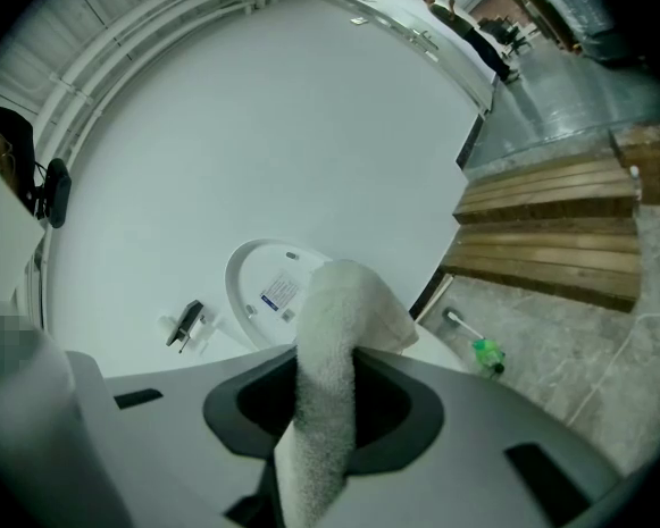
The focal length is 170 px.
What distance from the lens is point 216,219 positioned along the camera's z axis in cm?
72.0

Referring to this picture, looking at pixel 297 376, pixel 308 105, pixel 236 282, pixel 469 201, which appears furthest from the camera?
pixel 469 201

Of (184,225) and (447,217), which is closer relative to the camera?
(184,225)

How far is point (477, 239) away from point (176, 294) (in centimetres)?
169.1

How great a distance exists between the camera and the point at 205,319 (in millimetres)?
738

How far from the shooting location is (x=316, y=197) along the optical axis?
0.808 m

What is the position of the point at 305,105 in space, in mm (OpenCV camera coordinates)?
(-135, -889, 750)

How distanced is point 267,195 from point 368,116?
769 millimetres

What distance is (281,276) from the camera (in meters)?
0.649

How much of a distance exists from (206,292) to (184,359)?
0.456 metres

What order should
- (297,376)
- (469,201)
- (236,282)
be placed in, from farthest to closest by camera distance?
1. (469,201)
2. (236,282)
3. (297,376)

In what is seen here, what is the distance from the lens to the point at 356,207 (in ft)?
2.793

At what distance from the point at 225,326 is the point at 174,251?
0.465 meters

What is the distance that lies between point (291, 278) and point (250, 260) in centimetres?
18.2

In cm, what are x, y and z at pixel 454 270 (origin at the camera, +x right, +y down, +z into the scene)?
(74.4, 4.1, 89.9)

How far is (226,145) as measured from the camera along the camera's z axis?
694mm

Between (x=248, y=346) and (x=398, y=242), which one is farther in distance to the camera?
(x=398, y=242)

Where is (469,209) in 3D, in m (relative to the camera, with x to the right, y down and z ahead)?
(0.870, -0.338, 0.877)

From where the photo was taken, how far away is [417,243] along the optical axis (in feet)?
3.087

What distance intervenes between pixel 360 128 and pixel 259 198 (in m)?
0.687

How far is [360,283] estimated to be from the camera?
106 millimetres

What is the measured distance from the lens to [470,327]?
2.173ft

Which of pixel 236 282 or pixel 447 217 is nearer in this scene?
pixel 236 282
